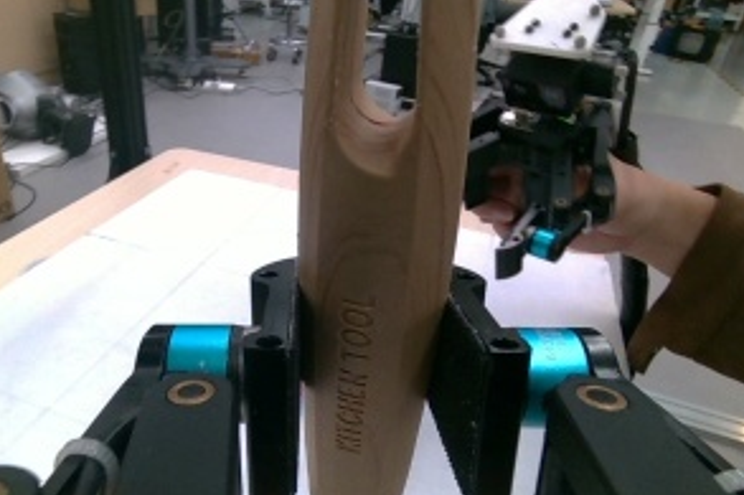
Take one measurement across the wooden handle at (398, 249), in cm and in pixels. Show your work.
Real size ≈ 2.4 cm
Edges: (301, 242), (453, 254)
Size in the image = √((453 − 301)² + (254 − 242)²) = 152 px
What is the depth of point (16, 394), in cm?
36.9
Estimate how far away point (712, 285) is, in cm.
36.0
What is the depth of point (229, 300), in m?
0.47
